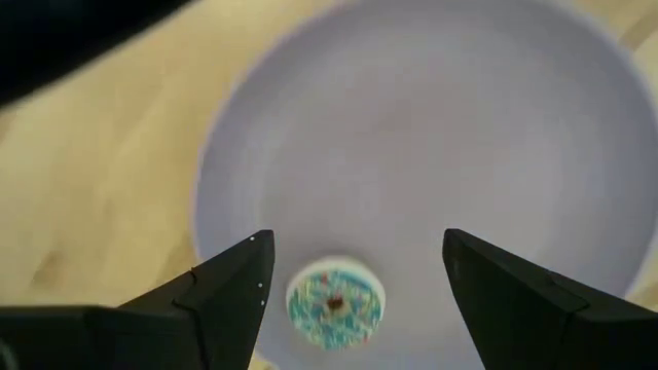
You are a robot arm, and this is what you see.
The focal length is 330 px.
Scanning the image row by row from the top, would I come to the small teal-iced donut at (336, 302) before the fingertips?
no
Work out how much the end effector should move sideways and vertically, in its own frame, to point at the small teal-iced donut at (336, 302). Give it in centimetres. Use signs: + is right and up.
[-0.8, -5.1]
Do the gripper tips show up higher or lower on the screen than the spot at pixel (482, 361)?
higher
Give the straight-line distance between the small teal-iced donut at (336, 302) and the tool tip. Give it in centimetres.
6.2
